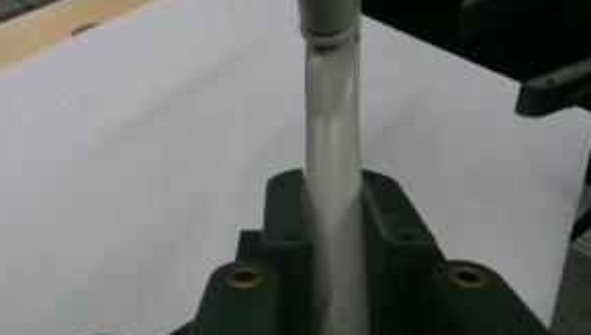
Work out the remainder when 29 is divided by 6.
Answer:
The remainder is 5.
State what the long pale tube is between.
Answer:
The two dark gripper jaws
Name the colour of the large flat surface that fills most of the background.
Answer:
The large flat surface is white.
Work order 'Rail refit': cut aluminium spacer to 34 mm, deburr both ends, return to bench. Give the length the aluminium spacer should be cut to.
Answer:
The aluminium spacer should be cut to 34 mm.
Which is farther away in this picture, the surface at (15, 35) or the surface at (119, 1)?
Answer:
the surface at (119, 1)
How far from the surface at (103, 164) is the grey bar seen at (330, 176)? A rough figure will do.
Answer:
approx. 0.29 m
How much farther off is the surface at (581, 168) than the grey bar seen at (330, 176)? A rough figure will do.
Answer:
approx. 0.33 m
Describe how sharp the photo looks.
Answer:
Slightly blurry and soft
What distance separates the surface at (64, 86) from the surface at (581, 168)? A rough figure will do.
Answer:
approx. 0.50 m
